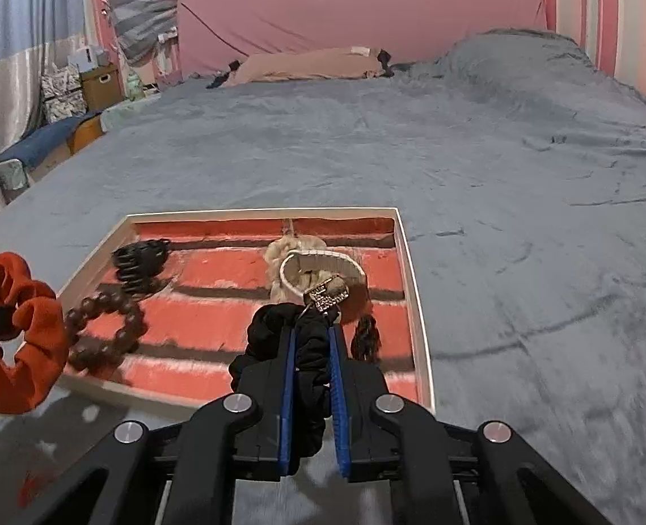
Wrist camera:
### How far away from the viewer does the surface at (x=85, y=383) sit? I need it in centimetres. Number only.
20.2

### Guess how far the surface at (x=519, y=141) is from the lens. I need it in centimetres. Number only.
62.2

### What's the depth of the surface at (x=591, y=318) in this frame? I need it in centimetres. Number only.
25.6

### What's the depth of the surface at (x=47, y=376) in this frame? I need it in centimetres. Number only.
15.2

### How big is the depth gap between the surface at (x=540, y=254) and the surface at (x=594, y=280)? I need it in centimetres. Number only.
4.7

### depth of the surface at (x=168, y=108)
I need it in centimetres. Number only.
104.2

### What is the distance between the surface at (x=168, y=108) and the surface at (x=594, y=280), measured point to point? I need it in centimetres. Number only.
123.9

